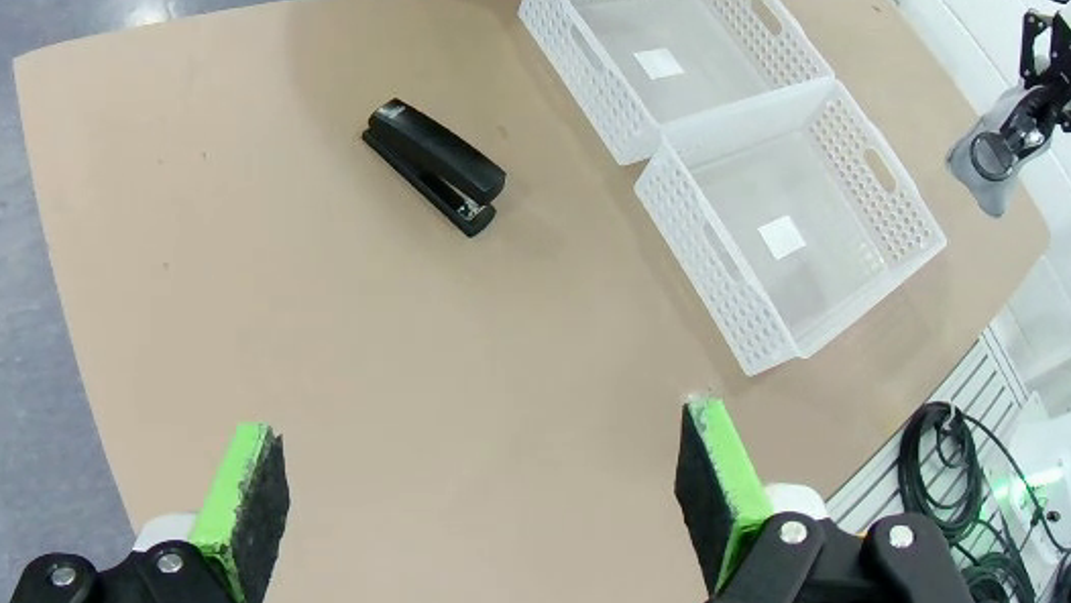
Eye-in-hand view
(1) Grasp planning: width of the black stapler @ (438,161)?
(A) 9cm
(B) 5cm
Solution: B
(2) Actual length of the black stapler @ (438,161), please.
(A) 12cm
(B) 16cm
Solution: A
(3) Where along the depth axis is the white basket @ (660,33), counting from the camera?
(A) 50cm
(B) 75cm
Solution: B
